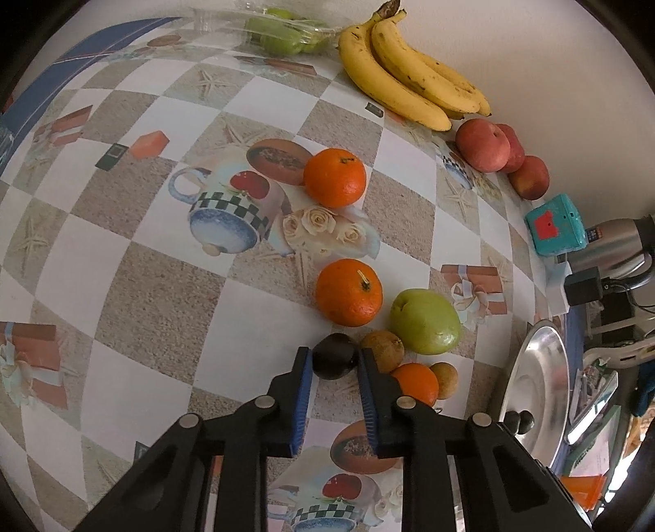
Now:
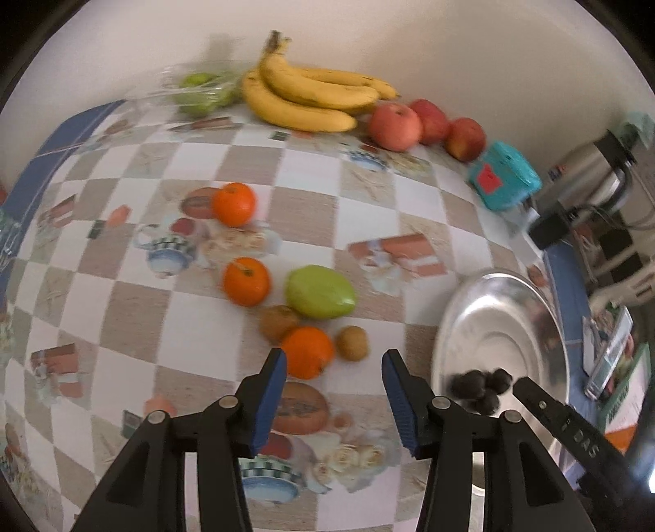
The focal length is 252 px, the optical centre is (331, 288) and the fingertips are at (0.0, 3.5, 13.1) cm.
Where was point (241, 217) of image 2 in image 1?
[346, 199]
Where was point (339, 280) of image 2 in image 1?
[456, 316]
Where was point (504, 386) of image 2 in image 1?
[528, 427]
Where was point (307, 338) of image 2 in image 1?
[425, 383]
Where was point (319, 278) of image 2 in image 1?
[442, 311]
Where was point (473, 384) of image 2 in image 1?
[512, 425]
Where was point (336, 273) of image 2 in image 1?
[448, 304]
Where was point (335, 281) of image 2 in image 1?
[451, 315]
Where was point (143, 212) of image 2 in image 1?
[188, 148]
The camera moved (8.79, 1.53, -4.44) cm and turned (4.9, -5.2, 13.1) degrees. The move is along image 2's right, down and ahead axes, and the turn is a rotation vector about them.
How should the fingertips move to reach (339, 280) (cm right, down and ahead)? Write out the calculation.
Match in image 1: (456, 316)
Lens distortion: small
Corrected for the turn = (456, 316) rotated by (-4.9, 5.2, -13.1) degrees = (493, 306)
Disparity in x = 493 - 339 = 154 px
Pixels from centre = 493 - 331 = 162 px
Depth = (focal length * move right - pixels from centre * move ahead) / disparity = (252 * 8.79 - 162 * (-4.44)) / 154 = (2215.08 - (-719.28)) / 154 = 2934.36 / 154 = 19.1 cm
Right of the camera = (x - centre x) * depth / focal length = (339 - 331) * 19.1 / 252 = 0.6 cm
Down from the camera = (y - centre y) * depth / focal length = (280 - 288) * 19.1 / 252 = -0.6 cm
From the fingertips = (right, down, depth) - fingertips = (0.6, -0.6, 19.1) - (0.0, 3.5, 13.1) = (0.6, -4.1, 6.0) cm
Between the fingers? no
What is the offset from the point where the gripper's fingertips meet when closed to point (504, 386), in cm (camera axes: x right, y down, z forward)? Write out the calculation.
Match in image 1: (528, 427)
Lens distortion: too large to triangulate
Depth by eye: about 18.9 cm
Right of the camera: about 16.9 cm
Down from the camera: about 9.6 cm
From the fingertips = (right, down, depth) - fingertips = (16.9, 9.6, 18.9) - (0.0, 3.5, 13.1) = (16.9, 6.1, 5.8) cm
Between the fingers? no
